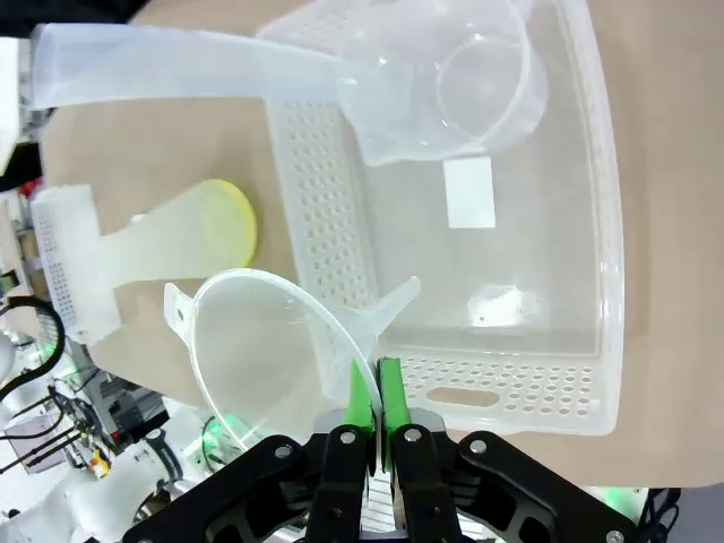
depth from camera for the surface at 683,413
Estimated at 0.239 metres.

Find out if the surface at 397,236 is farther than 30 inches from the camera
No.

